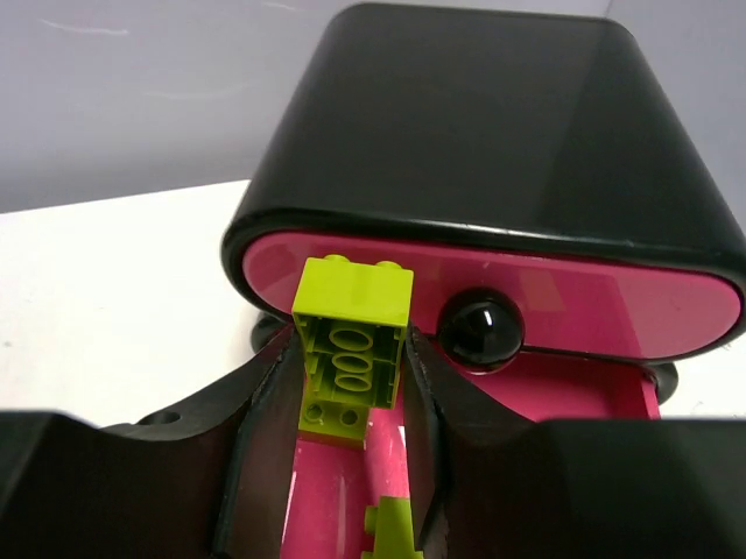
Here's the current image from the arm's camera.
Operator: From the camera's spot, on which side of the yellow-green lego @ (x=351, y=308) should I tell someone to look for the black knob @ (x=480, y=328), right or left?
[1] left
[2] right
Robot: [2] right
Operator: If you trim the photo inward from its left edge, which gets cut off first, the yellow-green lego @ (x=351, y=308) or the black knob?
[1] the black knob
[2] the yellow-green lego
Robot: [2] the yellow-green lego
